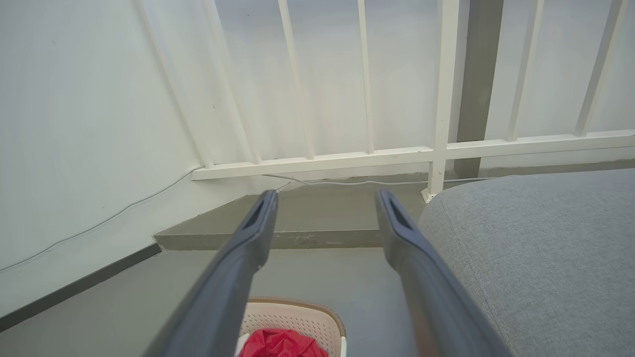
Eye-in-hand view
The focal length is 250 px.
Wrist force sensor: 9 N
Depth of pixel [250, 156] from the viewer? 90.8 cm.
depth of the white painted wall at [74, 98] 64.6 cm.
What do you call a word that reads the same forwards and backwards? A palindrome
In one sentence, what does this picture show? It shows a gripper's view of a room corner with a white railing, a grey upholstered piece and a basket with a red item in it.
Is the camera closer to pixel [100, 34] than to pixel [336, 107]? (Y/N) Y.
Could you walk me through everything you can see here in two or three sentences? Two dark gripper fingers reach into an indoor space with pale walls, a grey floor and a white railing with upright bars. A grey fabric-covered piece sits on the right, and a light-coloured basket holding something red is at the bottom. A thin cable runs along the wall and behind the railing.
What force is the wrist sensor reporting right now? The wrist sensor is reporting 9 N.
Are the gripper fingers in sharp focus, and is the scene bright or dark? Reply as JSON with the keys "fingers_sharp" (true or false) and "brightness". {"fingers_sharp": false, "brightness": "bright"}
